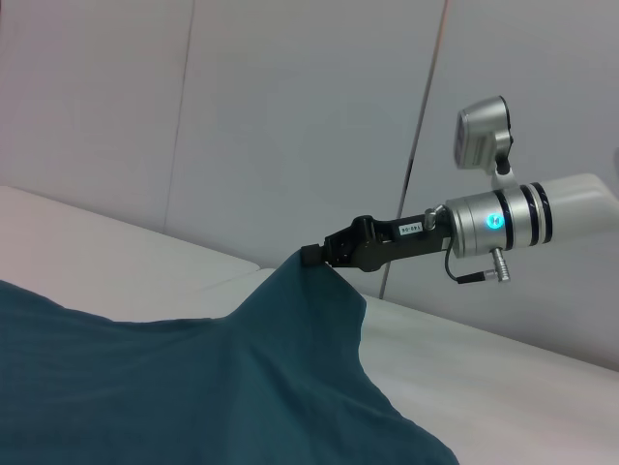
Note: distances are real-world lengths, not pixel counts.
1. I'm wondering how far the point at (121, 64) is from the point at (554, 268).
Around 74.3 centimetres, point to point.
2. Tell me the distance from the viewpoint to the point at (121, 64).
Looks like 99.0 centimetres.
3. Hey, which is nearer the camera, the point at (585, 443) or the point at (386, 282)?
Pretty sure it's the point at (585, 443).
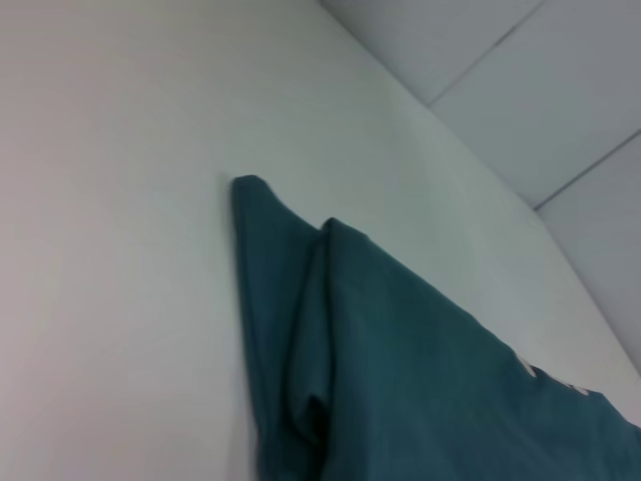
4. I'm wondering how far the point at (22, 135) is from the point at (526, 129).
Around 111.1 centimetres, point to point.
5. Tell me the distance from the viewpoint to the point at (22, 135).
Looks like 26.0 centimetres.
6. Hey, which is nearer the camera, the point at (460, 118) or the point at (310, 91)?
Pretty sure it's the point at (310, 91).
